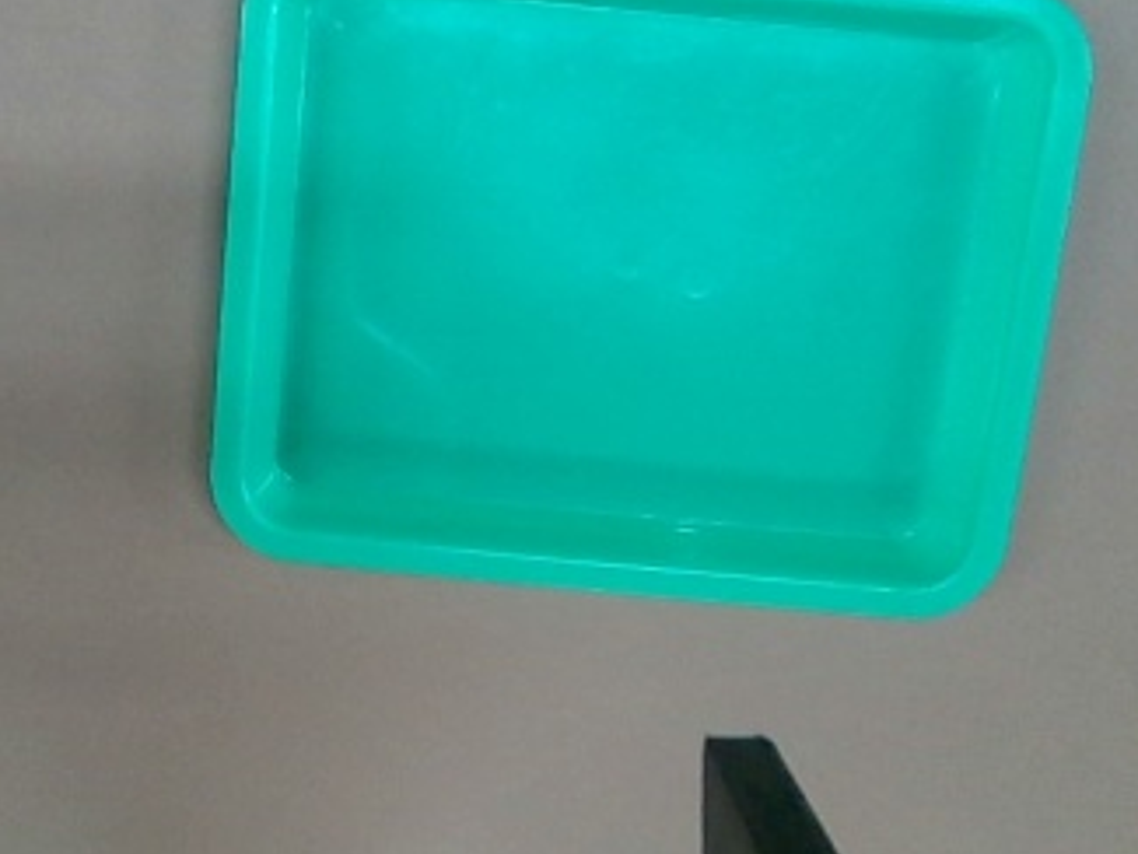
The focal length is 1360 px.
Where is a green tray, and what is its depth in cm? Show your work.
Location: (639, 274)
Endpoints: (230, 232), (1049, 309)
Size in pixels = sqrt((1049 - 230)^2 + (309 - 232)^2) = 823 px
True size ≈ 33.2 cm
Distance from the camera = focal length * true size / size in pixels = 1360 * 33.2 / 823 = 54.9 cm
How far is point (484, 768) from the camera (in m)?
0.61
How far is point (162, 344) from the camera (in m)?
0.58
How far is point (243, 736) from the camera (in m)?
0.61
